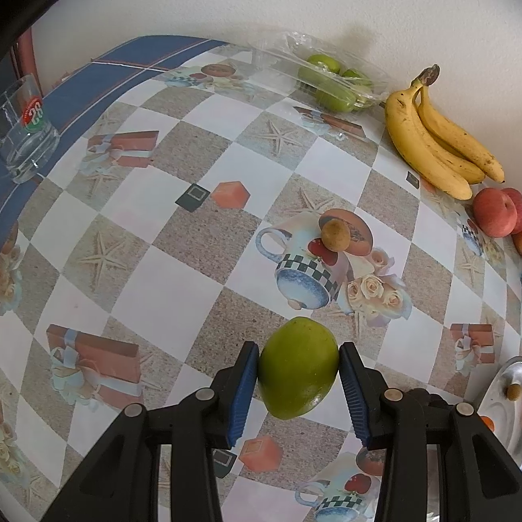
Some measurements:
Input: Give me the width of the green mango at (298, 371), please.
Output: Roughly 0.036 meters.
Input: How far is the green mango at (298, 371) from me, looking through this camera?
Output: Roughly 0.101 meters.
